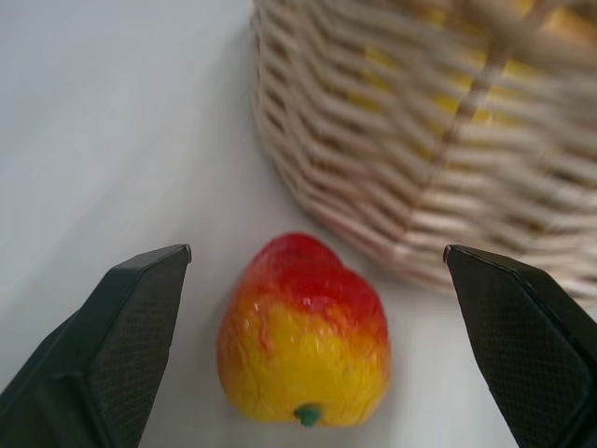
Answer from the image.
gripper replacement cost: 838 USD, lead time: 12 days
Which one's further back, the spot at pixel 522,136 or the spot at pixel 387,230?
spot at pixel 387,230

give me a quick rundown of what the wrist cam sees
A shiny red and yellow object that looks like a toy fruit sits on a pale surface between two dark gripper fingers. Behind it, at the upper right, is a light woven basket with something yellow showing through the gaps. The image is a bit blurry.

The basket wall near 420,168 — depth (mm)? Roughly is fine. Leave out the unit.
108

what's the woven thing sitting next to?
It's next to a red and yellow fruit-like object.

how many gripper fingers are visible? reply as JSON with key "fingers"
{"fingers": 2}

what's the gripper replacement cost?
838 USD

